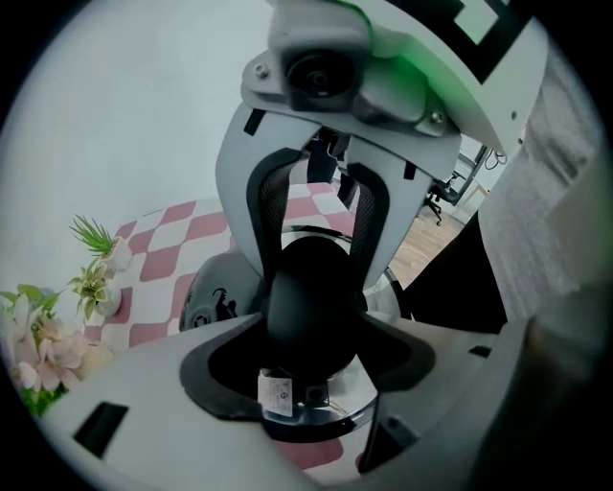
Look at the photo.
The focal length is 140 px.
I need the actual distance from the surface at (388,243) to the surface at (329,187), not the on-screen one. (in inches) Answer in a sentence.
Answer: It comes to 11.1 inches.
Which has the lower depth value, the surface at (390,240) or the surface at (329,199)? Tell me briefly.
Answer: The surface at (390,240), I think.
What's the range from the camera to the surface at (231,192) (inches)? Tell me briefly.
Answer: Roughly 3.2 inches.
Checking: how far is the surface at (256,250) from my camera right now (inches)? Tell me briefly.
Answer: Around 3.9 inches.
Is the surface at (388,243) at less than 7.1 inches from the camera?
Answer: Yes.
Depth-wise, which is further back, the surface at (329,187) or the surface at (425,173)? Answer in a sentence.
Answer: The surface at (329,187) lies farther out.
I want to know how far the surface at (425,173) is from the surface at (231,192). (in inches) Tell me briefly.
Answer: Approximately 4.5 inches.
